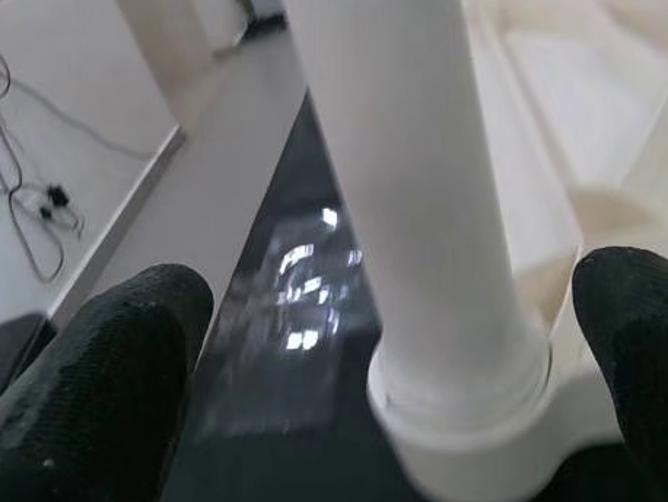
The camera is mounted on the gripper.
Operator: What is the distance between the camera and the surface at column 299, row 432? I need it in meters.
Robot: 0.26m.
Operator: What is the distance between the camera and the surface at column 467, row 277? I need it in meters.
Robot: 0.16m.
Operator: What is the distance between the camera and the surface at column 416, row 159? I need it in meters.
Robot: 0.14m.
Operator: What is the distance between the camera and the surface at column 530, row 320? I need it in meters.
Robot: 0.18m.
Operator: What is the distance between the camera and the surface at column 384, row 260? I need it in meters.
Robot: 0.17m.
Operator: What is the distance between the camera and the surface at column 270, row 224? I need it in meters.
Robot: 0.42m.
